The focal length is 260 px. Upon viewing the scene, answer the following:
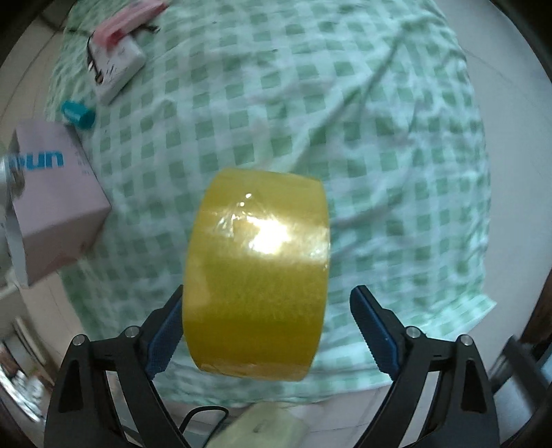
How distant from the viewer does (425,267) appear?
206 millimetres

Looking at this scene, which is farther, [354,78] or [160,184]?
[160,184]

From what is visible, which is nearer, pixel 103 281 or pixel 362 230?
pixel 362 230

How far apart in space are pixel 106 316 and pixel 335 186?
1.287 ft

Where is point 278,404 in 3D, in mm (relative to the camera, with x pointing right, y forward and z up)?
(5, 297, -263)

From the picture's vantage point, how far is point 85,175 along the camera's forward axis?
18.9cm

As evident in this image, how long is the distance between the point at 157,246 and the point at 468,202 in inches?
13.10

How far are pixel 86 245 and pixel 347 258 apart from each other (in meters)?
0.310

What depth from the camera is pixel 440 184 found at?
0.562 feet

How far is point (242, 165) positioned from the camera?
7.39 inches

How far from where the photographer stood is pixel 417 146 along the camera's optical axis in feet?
0.530

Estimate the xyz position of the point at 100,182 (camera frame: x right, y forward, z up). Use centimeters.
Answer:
(-20.3, 20.7, 6.5)

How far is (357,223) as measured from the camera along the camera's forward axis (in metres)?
0.197

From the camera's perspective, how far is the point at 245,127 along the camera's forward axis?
0.174m

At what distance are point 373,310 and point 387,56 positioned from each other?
7.72 inches

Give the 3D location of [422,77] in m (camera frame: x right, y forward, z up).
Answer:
(0.128, 0.133, 0.139)

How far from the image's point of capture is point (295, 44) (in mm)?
140

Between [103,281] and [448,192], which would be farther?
[103,281]

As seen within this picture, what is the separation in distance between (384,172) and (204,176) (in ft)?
0.511

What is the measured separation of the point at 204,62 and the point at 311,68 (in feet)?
0.303

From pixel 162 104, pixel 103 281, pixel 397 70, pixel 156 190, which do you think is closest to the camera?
pixel 397 70

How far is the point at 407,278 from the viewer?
0.214 metres

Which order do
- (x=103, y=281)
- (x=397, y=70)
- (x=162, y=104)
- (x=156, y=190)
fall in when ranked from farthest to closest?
(x=103, y=281) → (x=156, y=190) → (x=162, y=104) → (x=397, y=70)
